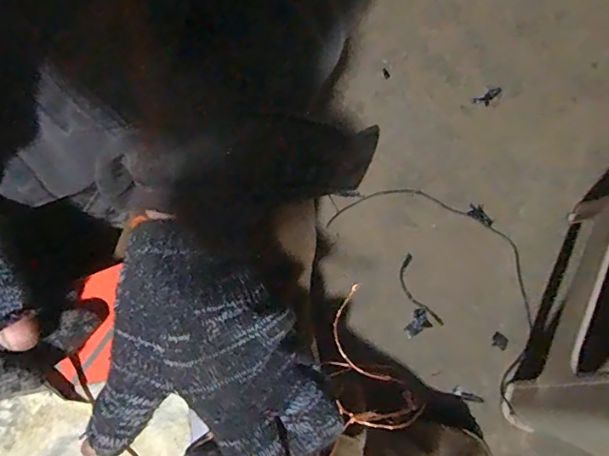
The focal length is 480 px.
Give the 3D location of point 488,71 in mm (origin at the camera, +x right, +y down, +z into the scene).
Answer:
(312, -264, 806)

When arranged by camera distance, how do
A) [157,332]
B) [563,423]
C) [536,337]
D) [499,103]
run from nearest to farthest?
[157,332] < [563,423] < [536,337] < [499,103]

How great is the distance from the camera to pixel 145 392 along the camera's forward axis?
220 mm

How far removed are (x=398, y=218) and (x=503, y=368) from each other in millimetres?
269

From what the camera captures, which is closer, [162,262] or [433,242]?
[162,262]

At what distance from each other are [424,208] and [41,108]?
62.6cm

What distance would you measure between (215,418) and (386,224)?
0.576 meters

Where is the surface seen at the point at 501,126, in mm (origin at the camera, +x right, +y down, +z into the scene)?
(327, -169, 790)

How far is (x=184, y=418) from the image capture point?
0.242 m

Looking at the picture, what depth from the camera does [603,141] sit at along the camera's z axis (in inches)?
31.64

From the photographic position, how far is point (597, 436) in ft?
1.870

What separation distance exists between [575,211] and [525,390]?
11.92 inches

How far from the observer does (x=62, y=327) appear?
23.8 centimetres

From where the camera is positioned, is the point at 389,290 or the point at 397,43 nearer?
the point at 389,290

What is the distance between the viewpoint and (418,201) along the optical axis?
2.488 ft

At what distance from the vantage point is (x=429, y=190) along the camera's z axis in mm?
760

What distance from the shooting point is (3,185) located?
0.255 meters

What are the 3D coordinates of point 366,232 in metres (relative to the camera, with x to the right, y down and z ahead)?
(0.096, 0.007, 0.741)

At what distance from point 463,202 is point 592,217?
0.186 metres

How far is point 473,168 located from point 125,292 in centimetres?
67.0

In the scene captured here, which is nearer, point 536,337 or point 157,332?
point 157,332

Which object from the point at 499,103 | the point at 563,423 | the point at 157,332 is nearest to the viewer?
the point at 157,332

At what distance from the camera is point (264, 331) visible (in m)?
0.221
